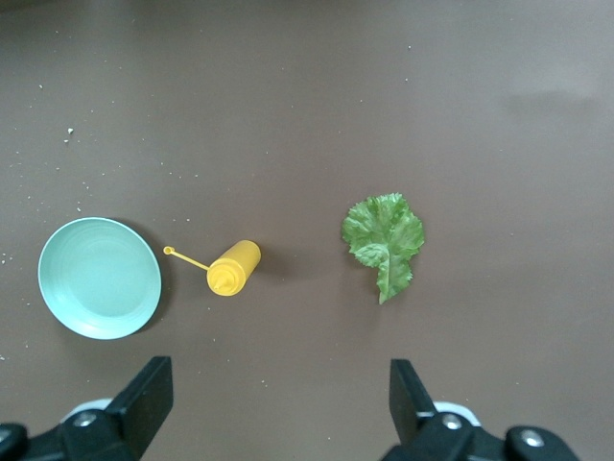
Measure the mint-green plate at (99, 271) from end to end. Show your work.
True size: about 19.5 cm
Edges: (38, 278), (160, 278)
Apparent size = 160 - 38 = 122 px
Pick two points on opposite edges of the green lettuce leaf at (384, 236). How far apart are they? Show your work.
True size: about 14.1 cm
Edges: (364, 201), (410, 279)
Apparent size = sqrt((410 - 364)^2 + (279 - 201)^2) = 91 px
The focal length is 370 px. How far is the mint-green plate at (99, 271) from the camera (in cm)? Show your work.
Distance = focal length * true size / apparent size = 370 * 19.5 / 122 = 59.1 cm
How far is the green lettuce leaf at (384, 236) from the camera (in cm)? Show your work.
Distance = focal length * true size / apparent size = 370 * 14.1 / 91 = 57.3 cm
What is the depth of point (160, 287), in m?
0.580
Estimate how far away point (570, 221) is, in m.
0.565
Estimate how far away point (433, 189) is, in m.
0.567
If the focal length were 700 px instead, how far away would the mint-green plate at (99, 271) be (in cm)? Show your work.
Distance = focal length * true size / apparent size = 700 * 19.5 / 122 = 111.9 cm
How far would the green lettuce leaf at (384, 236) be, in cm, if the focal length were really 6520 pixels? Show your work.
Distance = focal length * true size / apparent size = 6520 * 14.1 / 91 = 1010.2 cm
